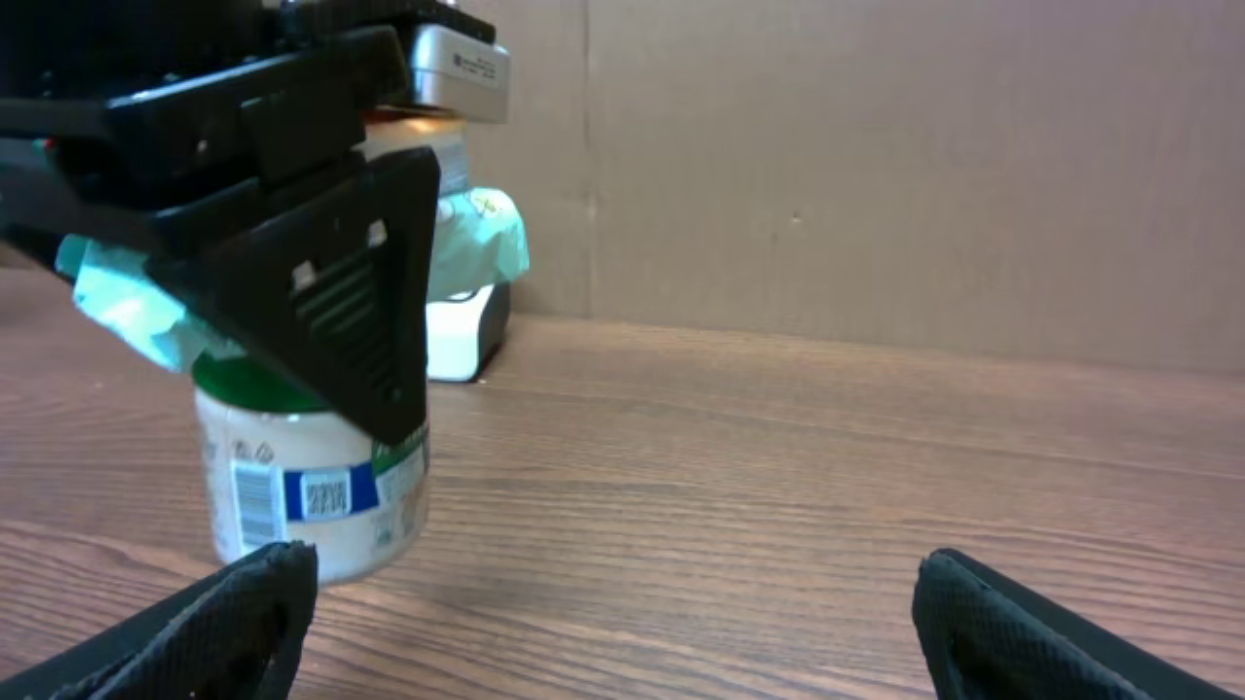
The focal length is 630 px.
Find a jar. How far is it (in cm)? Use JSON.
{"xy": [308, 483], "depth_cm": 16.7}
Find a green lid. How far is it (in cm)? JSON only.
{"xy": [240, 382], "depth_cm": 15.7}
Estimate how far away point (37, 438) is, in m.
0.45
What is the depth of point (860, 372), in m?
0.55
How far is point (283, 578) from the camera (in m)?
0.09
